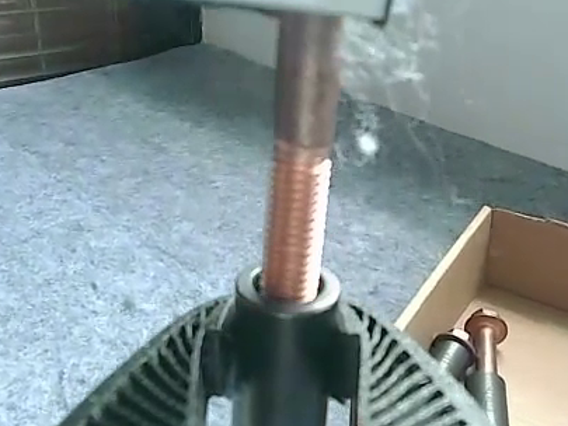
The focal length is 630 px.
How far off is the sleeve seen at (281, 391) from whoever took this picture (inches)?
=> About 4.5 inches.
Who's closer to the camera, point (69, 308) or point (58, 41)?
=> Point (69, 308).
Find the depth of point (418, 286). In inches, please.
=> About 14.1 inches.
